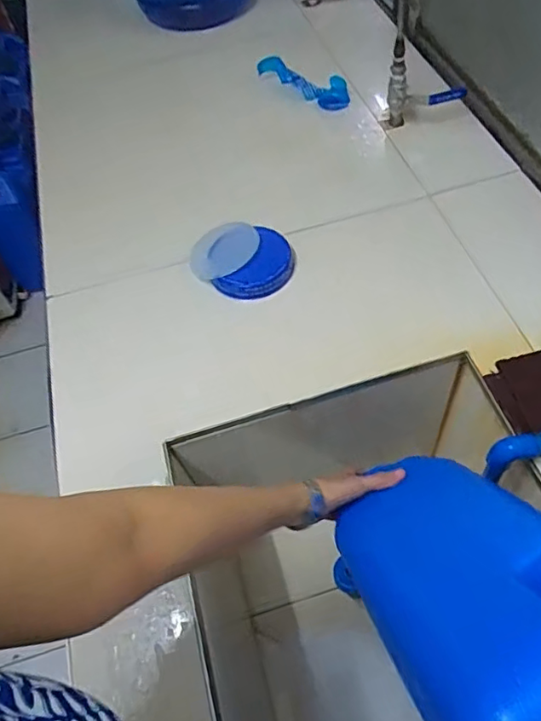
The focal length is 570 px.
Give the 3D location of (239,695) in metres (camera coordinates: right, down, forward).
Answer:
(-0.047, 0.523, 0.876)

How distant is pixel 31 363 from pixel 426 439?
1.50 meters

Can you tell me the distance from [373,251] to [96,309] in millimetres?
419

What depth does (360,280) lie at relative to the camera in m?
0.78

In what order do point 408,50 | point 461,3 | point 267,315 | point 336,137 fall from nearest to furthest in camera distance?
1. point 267,315
2. point 408,50
3. point 336,137
4. point 461,3

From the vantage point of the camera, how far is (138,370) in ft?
2.69

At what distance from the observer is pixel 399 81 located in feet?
3.11

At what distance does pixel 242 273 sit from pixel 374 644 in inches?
24.10

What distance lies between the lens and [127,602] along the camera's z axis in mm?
416

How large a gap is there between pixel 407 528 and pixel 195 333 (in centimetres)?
41.4

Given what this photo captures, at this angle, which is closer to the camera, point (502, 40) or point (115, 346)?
point (115, 346)

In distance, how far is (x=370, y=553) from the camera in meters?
0.55

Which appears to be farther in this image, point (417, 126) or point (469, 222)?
point (417, 126)

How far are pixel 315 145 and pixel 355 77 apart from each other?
0.47m

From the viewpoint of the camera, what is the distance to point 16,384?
6.258ft

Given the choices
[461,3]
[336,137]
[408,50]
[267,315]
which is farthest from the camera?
[461,3]

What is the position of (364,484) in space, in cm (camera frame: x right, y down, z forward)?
(10.1, 13.4, 60.1)

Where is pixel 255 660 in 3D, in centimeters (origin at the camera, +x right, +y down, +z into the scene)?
(-2.4, 48.0, 89.8)

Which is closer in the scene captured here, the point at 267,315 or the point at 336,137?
the point at 267,315

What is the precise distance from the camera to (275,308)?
2.623 ft

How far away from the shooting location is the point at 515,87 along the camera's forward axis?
0.94m

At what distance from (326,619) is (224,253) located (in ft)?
1.98

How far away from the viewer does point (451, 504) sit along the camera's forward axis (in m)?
0.54
